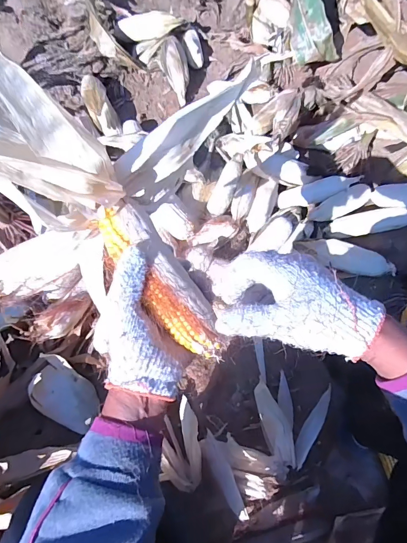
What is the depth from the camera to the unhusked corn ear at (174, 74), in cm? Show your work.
Edges: (163, 40), (186, 103)
Actual span across the view ≈ 19.7 cm
Apparent span = √((186 − 163)² + (103 − 40)²) = 67 px
Focal length ≈ 340 px
Distance from the camera = focal length × actual span ÷ apparent span = 340 × 19.7 ÷ 67 = 100.0 cm
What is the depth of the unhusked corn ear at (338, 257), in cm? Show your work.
Edges: (295, 242), (395, 272)
Actual span across the view ≈ 24.0 cm
Apparent span = √((395 − 295)² + (272 − 242)²) = 104 px
Distance from the camera = focal length × actual span ÷ apparent span = 340 × 24.0 ÷ 104 = 78.5 cm
